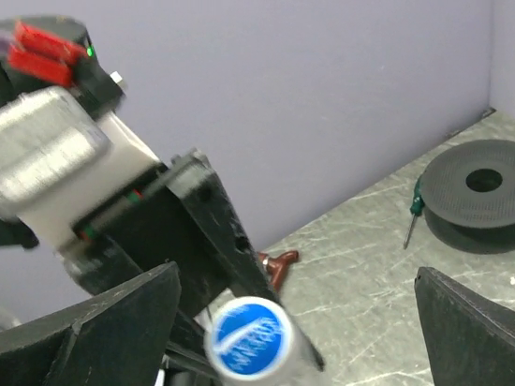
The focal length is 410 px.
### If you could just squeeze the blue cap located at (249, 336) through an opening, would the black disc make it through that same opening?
no

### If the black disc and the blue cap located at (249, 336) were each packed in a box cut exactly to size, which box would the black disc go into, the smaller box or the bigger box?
the bigger box

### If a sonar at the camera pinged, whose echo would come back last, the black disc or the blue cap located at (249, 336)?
the black disc

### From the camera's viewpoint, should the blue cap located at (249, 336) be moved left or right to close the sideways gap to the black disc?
right

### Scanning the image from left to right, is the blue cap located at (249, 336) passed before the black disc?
yes

